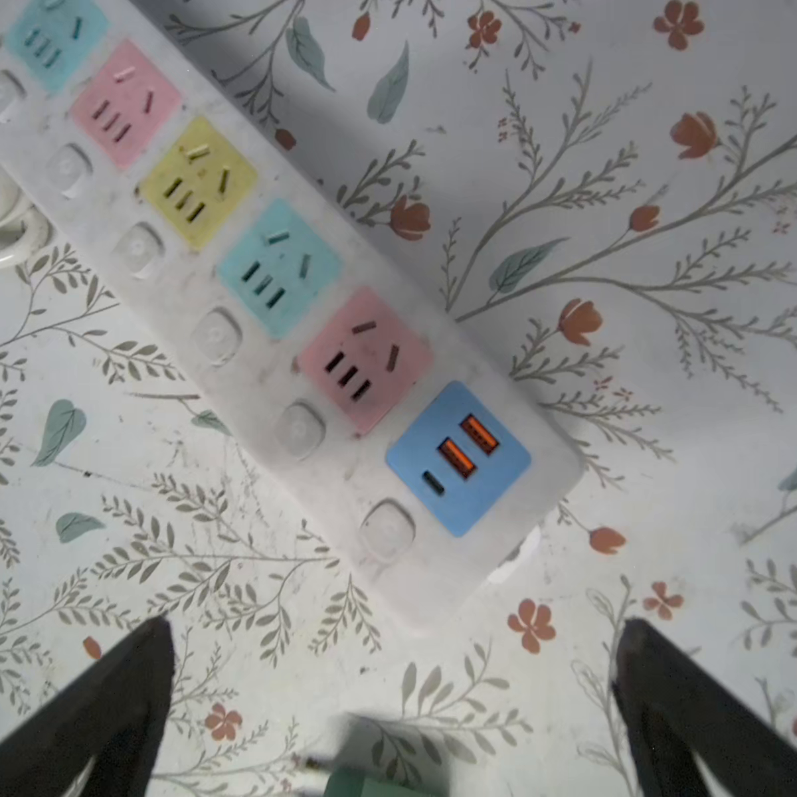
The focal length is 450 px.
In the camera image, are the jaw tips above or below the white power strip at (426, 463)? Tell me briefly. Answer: In the camera image, the jaw tips are below the white power strip at (426, 463).
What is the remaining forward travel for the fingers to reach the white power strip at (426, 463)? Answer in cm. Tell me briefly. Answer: Something like 5.5 cm.
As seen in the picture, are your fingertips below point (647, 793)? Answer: No.
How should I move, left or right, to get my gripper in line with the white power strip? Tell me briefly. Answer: Hmm, right.
